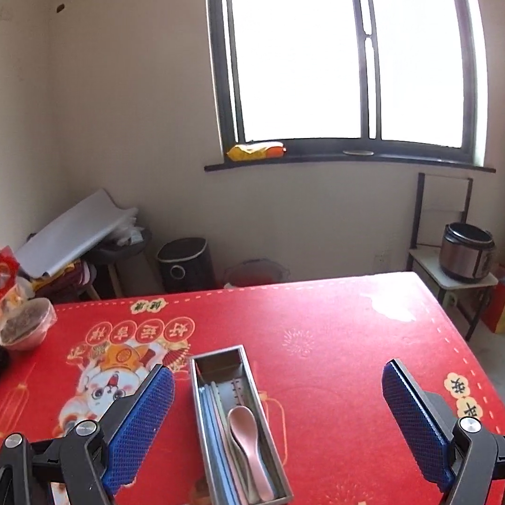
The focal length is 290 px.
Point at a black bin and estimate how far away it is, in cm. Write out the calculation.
Position in the image: (184, 264)
Edges: (158, 271), (212, 260)
Size in pixels = √((212 - 158)² + (271 - 260)²) = 55 px
Actual size ≈ 24.7 cm
Distance = focal length · actual size / size in pixels = 290 · 24.7 / 55 = 130.2 cm
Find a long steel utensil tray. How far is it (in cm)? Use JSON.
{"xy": [272, 456], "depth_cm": 32.4}
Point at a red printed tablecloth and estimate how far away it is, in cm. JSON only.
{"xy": [327, 318], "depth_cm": 59.3}
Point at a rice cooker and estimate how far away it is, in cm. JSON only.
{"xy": [468, 253], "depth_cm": 105.6}
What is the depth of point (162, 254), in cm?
123.7
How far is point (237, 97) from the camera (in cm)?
110.7
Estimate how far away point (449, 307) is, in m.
1.578
